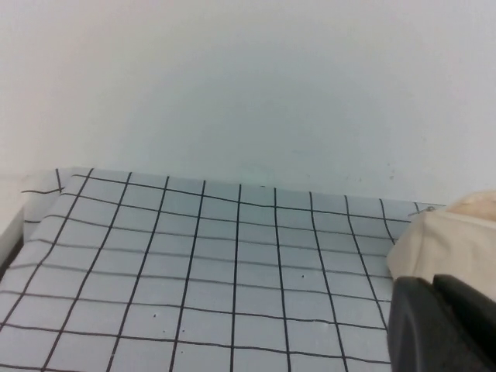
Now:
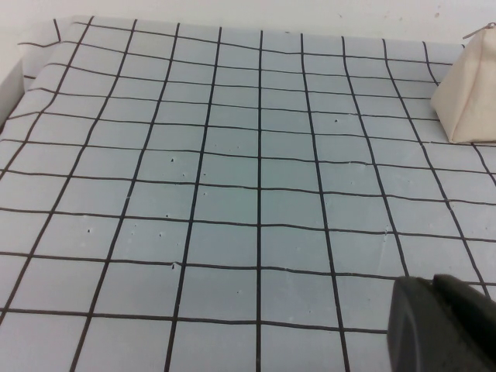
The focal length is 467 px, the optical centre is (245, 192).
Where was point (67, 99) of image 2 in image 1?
[63, 250]
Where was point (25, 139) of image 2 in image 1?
[23, 291]
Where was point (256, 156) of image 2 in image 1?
[230, 312]
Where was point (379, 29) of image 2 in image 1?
[341, 187]
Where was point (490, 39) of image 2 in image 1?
[430, 221]
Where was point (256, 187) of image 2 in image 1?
[229, 346]
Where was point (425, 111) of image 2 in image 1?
[381, 269]
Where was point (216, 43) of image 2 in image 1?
[200, 195]
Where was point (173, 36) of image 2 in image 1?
[162, 189]
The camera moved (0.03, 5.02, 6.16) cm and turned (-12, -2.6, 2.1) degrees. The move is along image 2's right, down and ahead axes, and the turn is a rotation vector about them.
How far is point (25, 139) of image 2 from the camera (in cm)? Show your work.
Same point in image 1: (23, 291)
Lens distortion: small
With the camera's turn undone = (23, 291) rotated by (12, 2.6, -2.1) degrees = (55, 198)
Parallax in y = 198 − 139 = 59 px
Pixels from centre = 198 − 192 = 6 px
Depth = (focal length × move down − pixels from centre × move ahead) / parallax = (467 × 5.02 − 6 × 6.16) / 59 = (2344.34 − 36.96) / 59 = 2307.38 / 59 = 39.1 cm
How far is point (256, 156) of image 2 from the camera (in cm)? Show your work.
Same point in image 1: (230, 312)
Lens distortion: small
With the camera's turn undone = (230, 312) rotated by (12, 2.6, -2.1) degrees = (254, 212)
Parallax in y = 212 − 156 = 56 px
Pixels from centre = 212 − 192 = 20 px
Depth = (focal length × move down − pixels from centre × move ahead) / parallax = (467 × 5.02 − 20 × 6.16) / 56 = (2344.34 − 123.2) / 56 = 2221.14 / 56 = 39.7 cm
